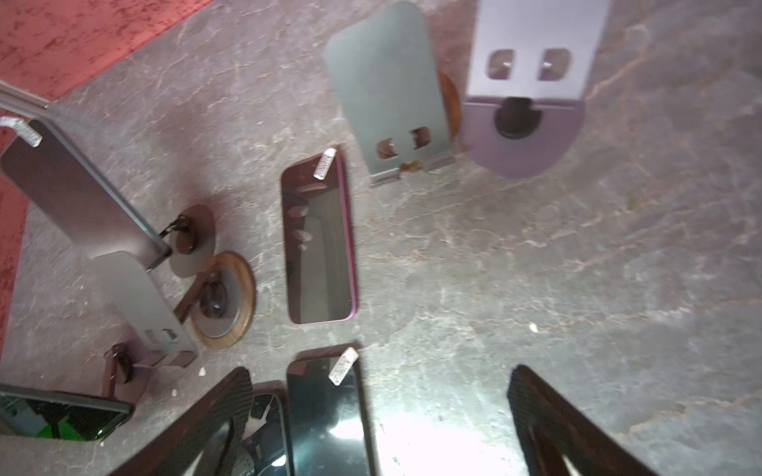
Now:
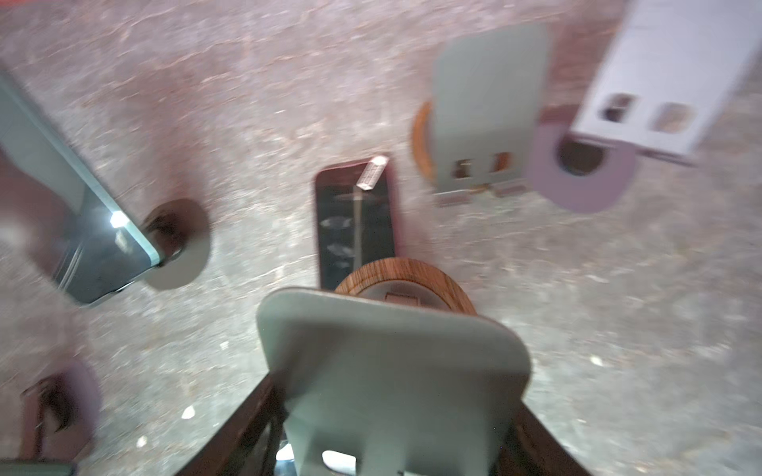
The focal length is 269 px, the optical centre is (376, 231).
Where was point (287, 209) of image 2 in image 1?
[266, 204]
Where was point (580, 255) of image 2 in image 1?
[517, 221]
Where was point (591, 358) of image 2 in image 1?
[528, 325]
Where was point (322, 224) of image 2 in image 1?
[287, 214]
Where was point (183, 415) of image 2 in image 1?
[199, 374]
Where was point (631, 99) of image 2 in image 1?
[512, 53]
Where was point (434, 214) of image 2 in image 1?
[380, 194]
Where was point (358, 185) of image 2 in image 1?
[315, 176]
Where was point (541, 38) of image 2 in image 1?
[413, 14]
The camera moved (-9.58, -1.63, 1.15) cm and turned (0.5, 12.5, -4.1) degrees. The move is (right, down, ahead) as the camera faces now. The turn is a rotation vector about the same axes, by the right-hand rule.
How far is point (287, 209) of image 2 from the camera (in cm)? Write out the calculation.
Same point in image 1: (266, 204)
Lens distortion: small
With the camera's turn undone = (266, 204) rotated by (-0.5, -12.5, 4.1) degrees = (192, 192)
Shift in x = 192 - 287 = -95 px
Pixels from centre = 192 - 376 = -184 px
Depth = (focal length · move right - pixels from centre · move ahead) / shift = (269 · (-9.58) - (-184) · 1.15) / (-95) = (-2577.02 - (-211.6)) / (-95) = -2365.42 / (-95) = 24.9 cm
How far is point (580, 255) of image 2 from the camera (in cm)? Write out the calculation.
Same point in image 1: (517, 221)
Lens distortion: small
With the camera's turn undone = (517, 221) rotated by (-0.5, -12.5, 4.1) degrees = (449, 231)
Shift in x = 449 - 580 = -131 px
Pixels from centre = 449 - 376 = 73 px
Depth = (focal length · move right - pixels from centre · move ahead) / shift = (269 · (-9.58) - 73 · 1.15) / (-131) = (-2577.02 - 83.95) / (-131) = -2660.97 / (-131) = 20.3 cm
